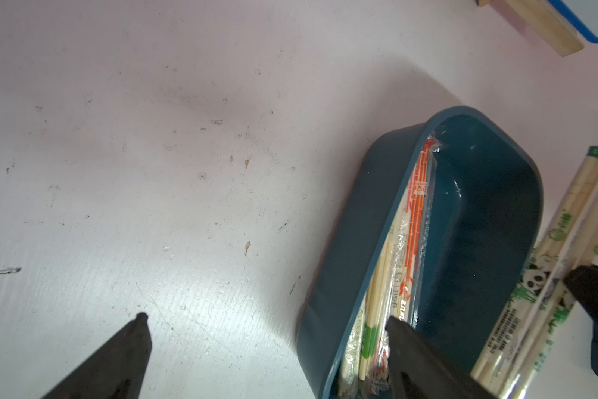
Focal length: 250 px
### Is the dark teal storage box at pixel (488, 188) less than 200 mm from where the fingers end? Yes or no?
No.

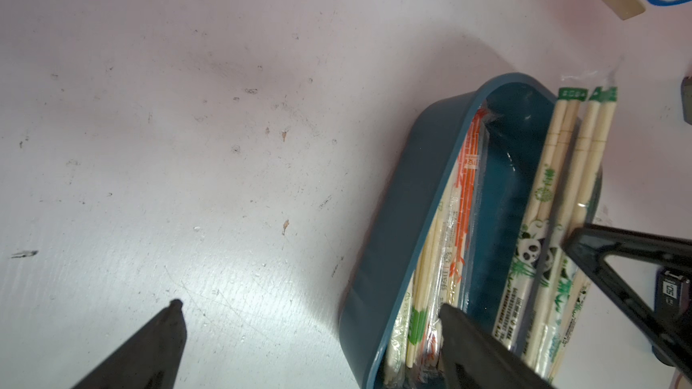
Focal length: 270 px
### Is the dark teal storage box at pixel (517, 98) less than 84 mm from where the fingers end? Yes or no?
No.

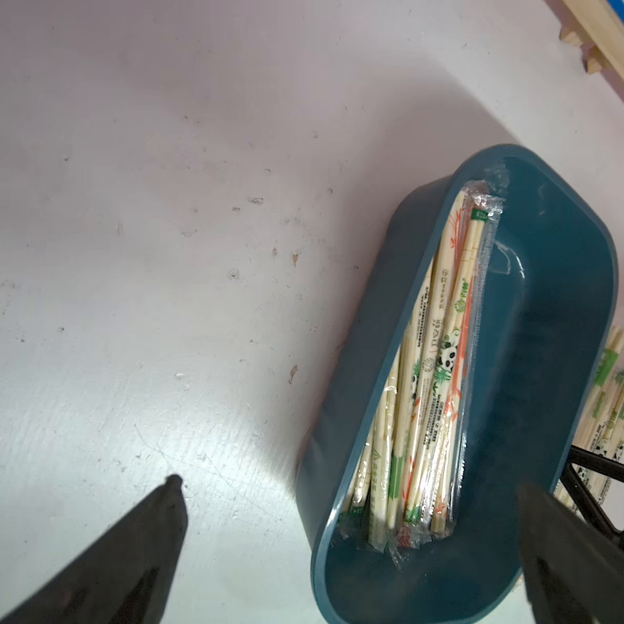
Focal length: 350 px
### Is the dark teal storage box at pixel (551, 277) less than 170 mm from where the fingers end? Yes or no?
No.

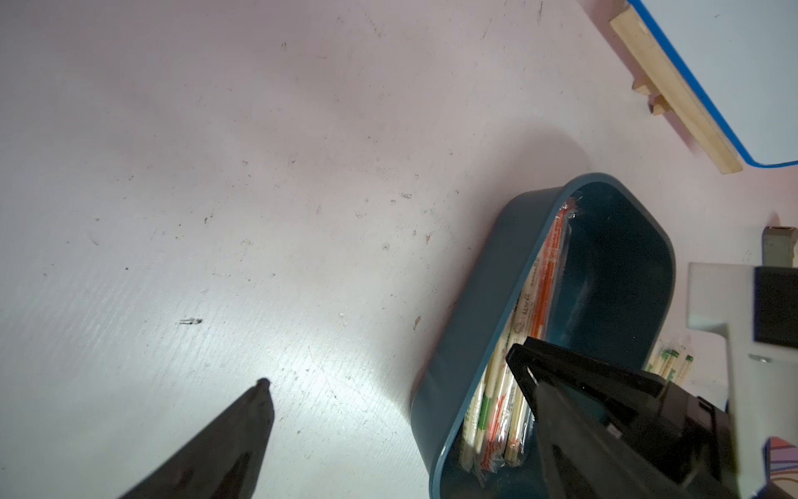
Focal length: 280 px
### Is the dark teal storage box at pixel (616, 286) less than 200 mm from where the fingers end? Yes or no?
No.

